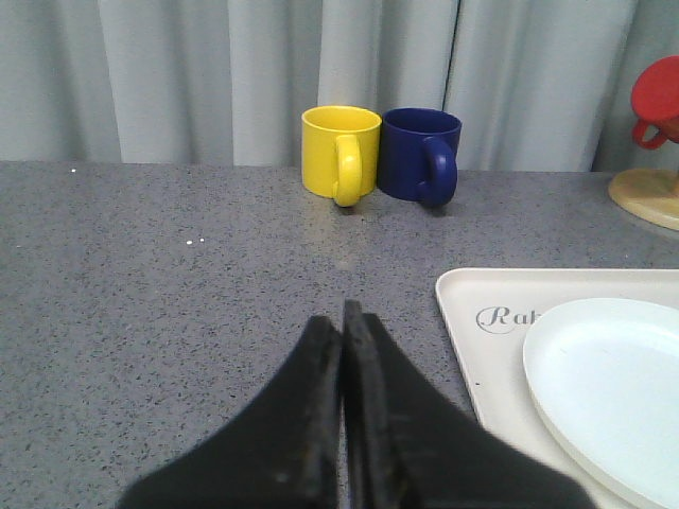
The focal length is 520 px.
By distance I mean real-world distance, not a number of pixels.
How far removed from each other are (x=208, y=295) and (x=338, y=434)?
0.35 meters

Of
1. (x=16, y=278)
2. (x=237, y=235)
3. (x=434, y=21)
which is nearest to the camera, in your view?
(x=16, y=278)

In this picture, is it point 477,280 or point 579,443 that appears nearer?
point 579,443

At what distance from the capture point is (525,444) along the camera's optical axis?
12.35 inches

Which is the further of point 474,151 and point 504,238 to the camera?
point 474,151

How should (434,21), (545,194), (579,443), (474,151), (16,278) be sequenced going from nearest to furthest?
1. (579,443)
2. (16,278)
3. (434,21)
4. (545,194)
5. (474,151)

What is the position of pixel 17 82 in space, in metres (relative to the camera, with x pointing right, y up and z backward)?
(-0.372, 0.172, -0.604)

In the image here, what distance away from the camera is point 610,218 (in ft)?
1.88

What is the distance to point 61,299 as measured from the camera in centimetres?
41.6

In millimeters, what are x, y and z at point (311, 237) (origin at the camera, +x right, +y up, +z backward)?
(-29, -6, -513)

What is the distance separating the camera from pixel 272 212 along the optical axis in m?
0.56

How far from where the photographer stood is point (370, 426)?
83 millimetres

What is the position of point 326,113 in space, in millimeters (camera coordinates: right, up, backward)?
(-17, 138, -615)

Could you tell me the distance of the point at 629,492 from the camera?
27.9 centimetres

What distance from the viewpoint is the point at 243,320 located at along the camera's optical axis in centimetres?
40.1

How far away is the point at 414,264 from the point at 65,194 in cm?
38.5

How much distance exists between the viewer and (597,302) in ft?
1.33

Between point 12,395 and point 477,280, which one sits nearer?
point 12,395

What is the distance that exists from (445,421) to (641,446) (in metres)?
0.31

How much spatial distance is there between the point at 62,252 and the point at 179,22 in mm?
292

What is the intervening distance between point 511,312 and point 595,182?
12.68 inches

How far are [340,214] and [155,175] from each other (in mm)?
235

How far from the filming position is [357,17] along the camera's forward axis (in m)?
0.57
